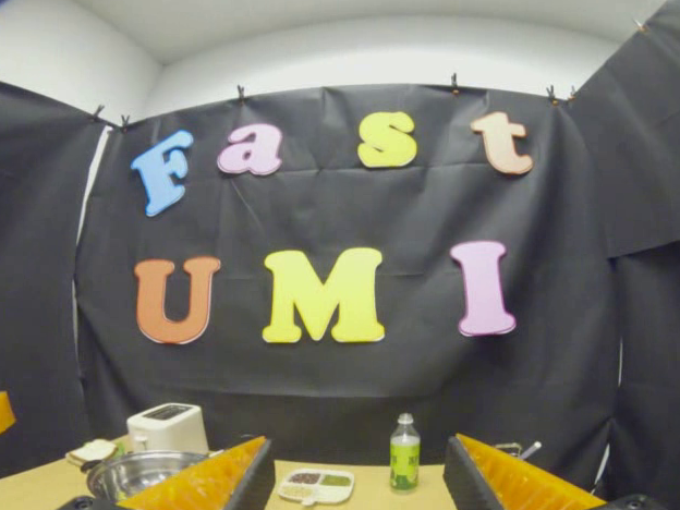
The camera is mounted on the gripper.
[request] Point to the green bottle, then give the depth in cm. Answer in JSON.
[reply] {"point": [404, 452], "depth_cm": 55.6}
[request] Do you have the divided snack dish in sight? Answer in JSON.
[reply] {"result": true}
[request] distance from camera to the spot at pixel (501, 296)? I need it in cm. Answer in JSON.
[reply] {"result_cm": 87.6}
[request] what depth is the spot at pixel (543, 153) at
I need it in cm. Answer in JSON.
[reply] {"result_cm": 94.0}
